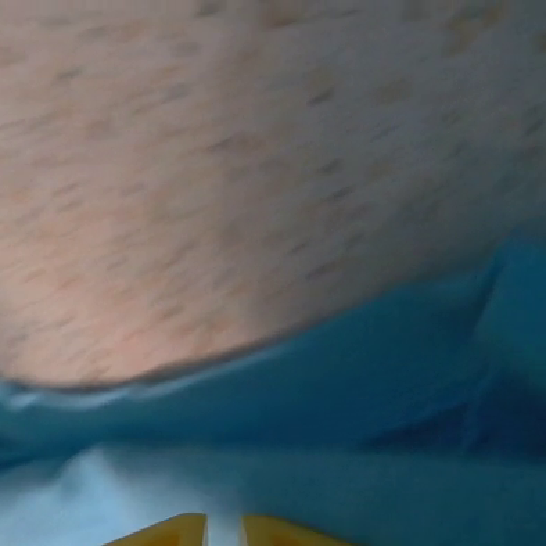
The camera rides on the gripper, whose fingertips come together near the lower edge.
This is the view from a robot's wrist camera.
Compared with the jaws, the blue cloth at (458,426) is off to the right.
